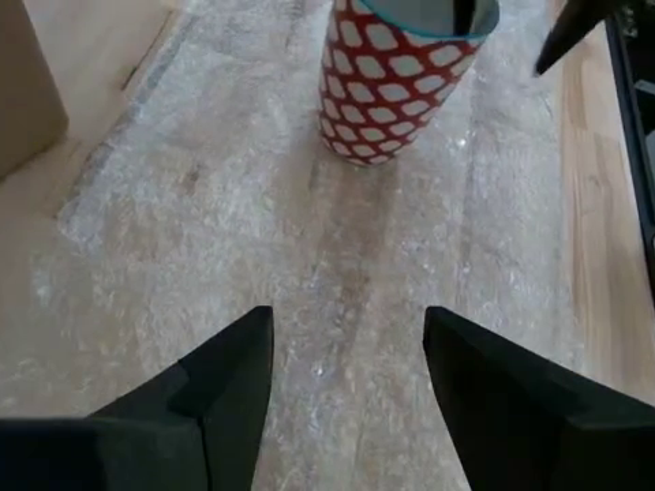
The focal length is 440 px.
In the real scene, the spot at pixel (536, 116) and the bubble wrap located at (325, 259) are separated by 22 cm, point to point.
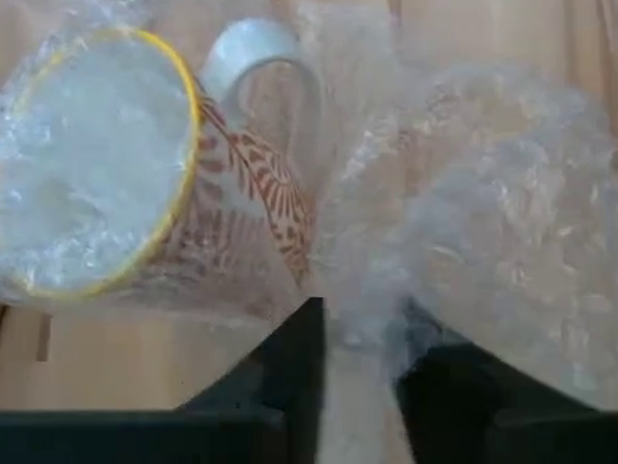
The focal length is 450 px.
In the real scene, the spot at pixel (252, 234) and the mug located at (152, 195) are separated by 4 cm, point to point.
